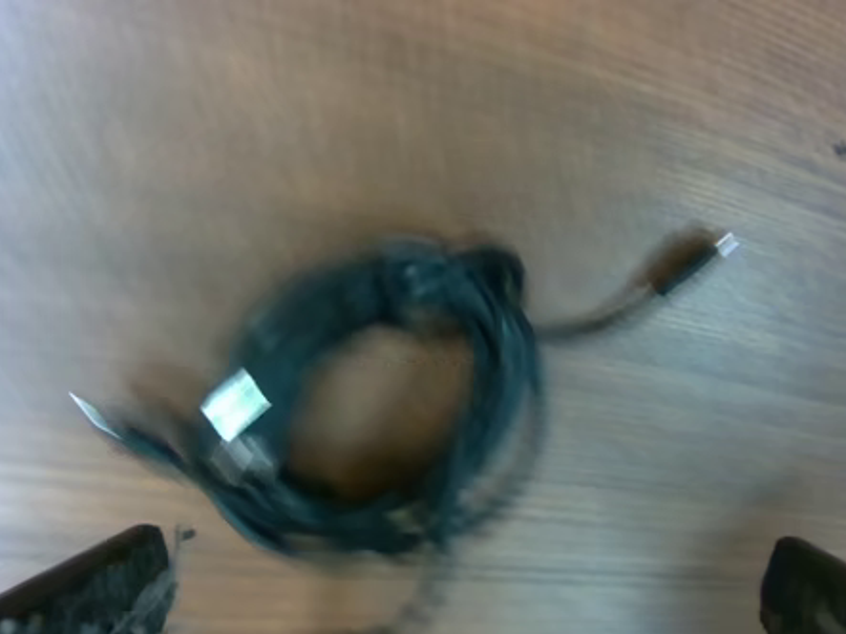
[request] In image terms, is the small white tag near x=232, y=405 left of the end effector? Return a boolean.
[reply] True
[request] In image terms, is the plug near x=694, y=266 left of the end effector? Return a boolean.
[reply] False
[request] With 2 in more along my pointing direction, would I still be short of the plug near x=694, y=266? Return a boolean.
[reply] True
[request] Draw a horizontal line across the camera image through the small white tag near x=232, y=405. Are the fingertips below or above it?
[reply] In the camera image, the fingertips are below the small white tag near x=232, y=405.
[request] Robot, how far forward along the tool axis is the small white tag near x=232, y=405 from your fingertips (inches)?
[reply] Projected onto the approach axis, the distance from the fingertips to the small white tag near x=232, y=405 comes to 3.0 in.
